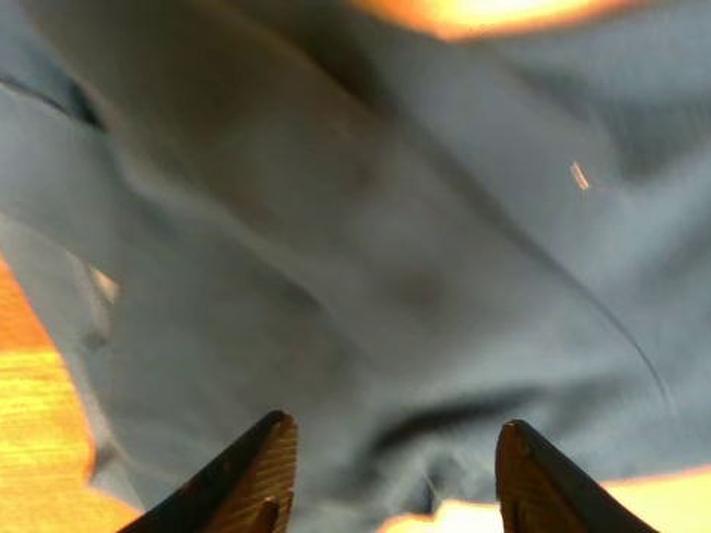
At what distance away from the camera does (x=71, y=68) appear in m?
0.157

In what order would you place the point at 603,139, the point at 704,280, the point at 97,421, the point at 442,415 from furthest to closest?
the point at 97,421, the point at 442,415, the point at 704,280, the point at 603,139

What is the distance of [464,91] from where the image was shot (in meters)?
0.150

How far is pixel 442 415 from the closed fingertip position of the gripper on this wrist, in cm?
12.7

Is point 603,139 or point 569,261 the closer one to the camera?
point 603,139

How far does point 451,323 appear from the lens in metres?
0.192

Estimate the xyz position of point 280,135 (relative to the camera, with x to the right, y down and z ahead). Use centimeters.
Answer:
(-2.4, -4.3, 16.2)

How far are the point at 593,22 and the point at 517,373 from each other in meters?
0.136

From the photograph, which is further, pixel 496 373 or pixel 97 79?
pixel 496 373

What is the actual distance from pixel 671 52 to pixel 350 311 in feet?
0.466

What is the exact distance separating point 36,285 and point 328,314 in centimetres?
11.7

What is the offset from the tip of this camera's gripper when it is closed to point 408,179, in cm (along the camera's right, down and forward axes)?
(1.1, -6.4, 7.2)

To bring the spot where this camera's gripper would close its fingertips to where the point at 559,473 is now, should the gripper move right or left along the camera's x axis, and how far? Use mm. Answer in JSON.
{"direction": "right", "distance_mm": 21}

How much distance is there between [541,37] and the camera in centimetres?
14.0

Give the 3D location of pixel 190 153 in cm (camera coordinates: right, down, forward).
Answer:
(-5.5, -3.8, 16.7)

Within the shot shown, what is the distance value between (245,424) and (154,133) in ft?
0.440

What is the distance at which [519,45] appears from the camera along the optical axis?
14.2 cm

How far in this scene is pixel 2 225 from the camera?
0.625 feet

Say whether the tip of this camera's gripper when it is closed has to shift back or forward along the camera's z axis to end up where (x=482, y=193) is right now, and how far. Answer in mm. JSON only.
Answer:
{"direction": "forward", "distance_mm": 72}

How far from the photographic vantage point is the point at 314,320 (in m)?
0.199

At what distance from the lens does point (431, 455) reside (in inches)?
8.85

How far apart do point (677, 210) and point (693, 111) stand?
1.39 inches

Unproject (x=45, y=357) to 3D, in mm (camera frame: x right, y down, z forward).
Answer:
(-135, 40, 223)

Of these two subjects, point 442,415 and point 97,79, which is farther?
point 442,415

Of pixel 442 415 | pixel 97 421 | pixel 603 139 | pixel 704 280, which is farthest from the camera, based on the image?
pixel 97 421

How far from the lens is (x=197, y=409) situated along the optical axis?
0.747ft

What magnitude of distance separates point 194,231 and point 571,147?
137 mm
